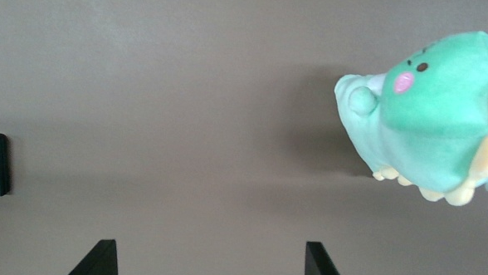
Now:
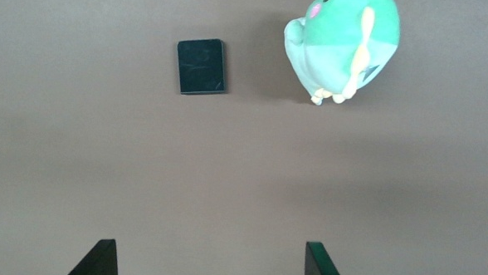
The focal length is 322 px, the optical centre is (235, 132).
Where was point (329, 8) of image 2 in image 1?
[430, 82]
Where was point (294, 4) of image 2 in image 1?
[345, 55]
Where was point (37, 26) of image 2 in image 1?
[24, 90]
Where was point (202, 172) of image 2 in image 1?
[232, 261]
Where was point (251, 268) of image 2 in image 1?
out of view
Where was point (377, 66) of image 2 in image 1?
out of view
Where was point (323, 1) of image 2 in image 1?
[416, 69]
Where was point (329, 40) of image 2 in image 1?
[433, 128]
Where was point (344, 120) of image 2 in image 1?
[411, 194]
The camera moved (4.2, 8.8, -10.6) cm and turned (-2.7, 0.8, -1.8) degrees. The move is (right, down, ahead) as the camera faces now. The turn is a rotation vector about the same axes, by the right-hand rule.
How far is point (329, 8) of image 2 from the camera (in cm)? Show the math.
In image 1: (430, 82)
Lens distortion: small
Without the rotation = (430, 82) rotated by (2.7, -0.8, 1.8) degrees = (427, 73)
Parallax in x = 427 - 329 = 98 px
Pixels from centre = 427 - 235 = 192 px
Depth = (focal length * move right - pixels from centre * move ahead) / parallax = (322 * 4.2 - 192 * (-10.6)) / 98 = (1352.4 - (-2035.2)) / 98 = 3387.6 / 98 = 34.6 cm
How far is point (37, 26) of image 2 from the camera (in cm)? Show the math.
In image 1: (24, 90)
Lens distortion: small
Without the rotation = (24, 90) rotated by (2.7, -0.8, 1.8) degrees = (18, 67)
Parallax in y = 67 - 26 = 41 px
Pixels from centre = 67 - 132 = -65 px
Depth = (focal length * move down - pixels from centre * move ahead) / parallax = (322 * 8.8 - (-65) * (-10.6)) / 41 = (2833.6 - 689) / 41 = 2144.6 / 41 = 52.3 cm
